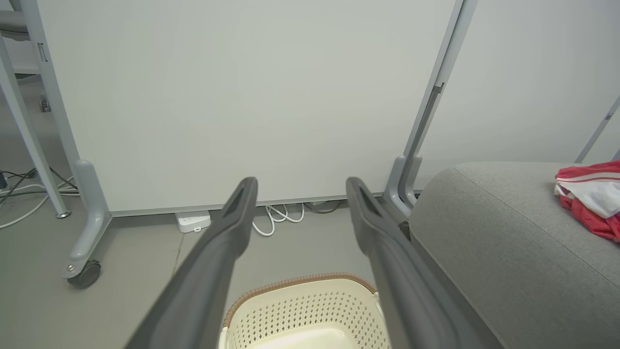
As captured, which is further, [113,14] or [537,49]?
[537,49]

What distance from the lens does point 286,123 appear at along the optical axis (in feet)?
2.19

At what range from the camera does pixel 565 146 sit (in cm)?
110.7

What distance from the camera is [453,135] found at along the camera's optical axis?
34.42 inches

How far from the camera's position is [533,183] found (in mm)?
500

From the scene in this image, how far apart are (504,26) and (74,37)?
111.6 cm

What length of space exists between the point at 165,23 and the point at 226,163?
13.91 inches

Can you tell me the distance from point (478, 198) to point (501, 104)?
576 mm

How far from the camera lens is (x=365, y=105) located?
711 mm

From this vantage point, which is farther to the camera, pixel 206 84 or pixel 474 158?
pixel 474 158

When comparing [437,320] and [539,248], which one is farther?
[539,248]

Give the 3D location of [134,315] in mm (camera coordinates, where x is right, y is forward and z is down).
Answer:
(-381, 503, 329)

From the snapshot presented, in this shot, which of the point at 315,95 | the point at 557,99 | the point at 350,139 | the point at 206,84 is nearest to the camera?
the point at 206,84

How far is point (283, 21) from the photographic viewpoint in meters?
0.54

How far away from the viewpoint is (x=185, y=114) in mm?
583

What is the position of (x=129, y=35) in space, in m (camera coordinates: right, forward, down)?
(-0.368, 0.475, -0.271)

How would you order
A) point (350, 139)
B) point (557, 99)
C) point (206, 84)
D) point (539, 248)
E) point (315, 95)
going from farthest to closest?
point (557, 99) > point (350, 139) > point (315, 95) > point (206, 84) > point (539, 248)

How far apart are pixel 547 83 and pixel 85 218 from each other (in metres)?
1.70

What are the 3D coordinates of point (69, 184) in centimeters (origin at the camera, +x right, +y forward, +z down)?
(-82.8, 79.3, 6.4)

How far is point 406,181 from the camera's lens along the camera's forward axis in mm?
915

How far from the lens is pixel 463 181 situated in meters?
0.56

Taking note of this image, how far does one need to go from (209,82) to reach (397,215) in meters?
0.79

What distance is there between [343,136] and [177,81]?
1.538 ft
